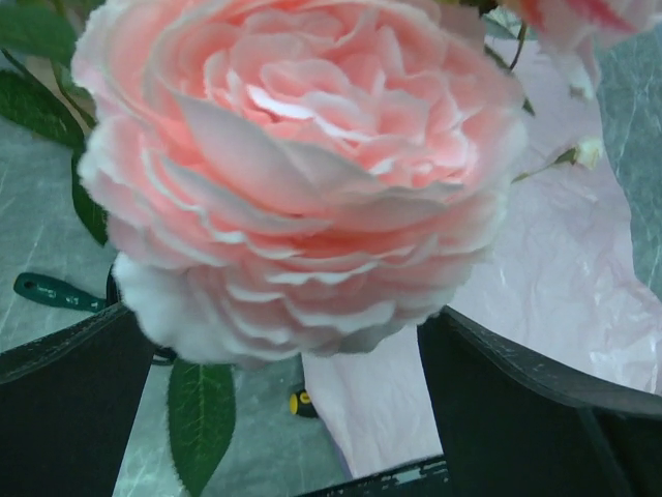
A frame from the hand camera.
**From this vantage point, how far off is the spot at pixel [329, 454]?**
Estimated at 481 mm.

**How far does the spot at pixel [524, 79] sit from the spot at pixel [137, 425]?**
Looks like 701 mm.

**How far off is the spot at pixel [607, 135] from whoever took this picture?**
Approximately 722 mm.

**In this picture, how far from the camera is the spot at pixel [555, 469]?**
69 mm.

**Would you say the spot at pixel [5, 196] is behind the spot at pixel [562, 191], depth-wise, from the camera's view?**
No.

